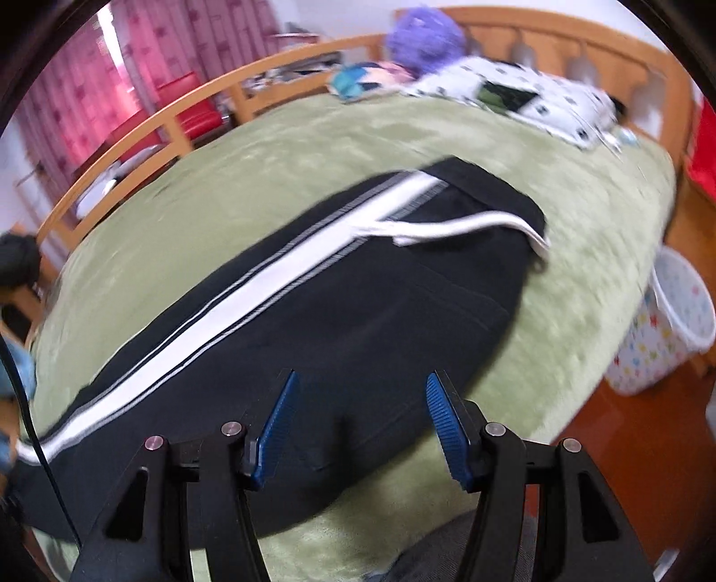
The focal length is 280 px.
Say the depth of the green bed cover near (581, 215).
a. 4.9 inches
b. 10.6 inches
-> b.
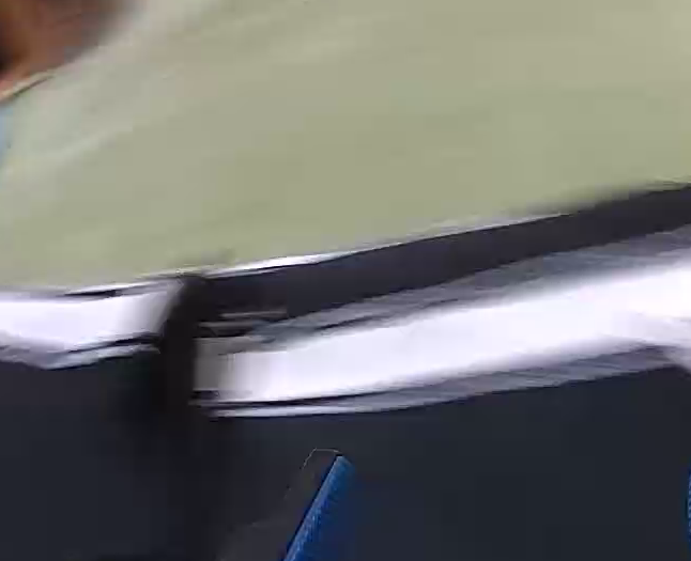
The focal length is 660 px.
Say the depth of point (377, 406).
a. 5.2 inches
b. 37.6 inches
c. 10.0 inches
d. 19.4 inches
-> c.
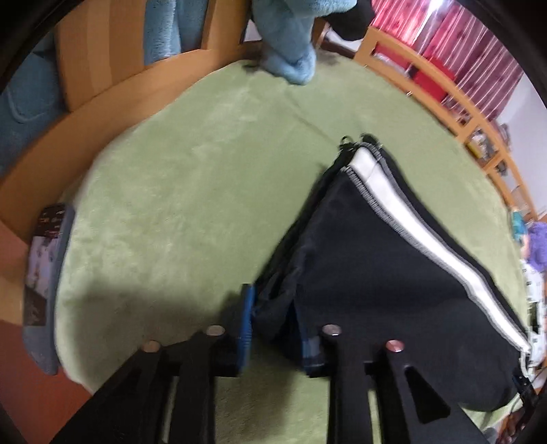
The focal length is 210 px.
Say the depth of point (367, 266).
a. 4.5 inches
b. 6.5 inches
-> b.
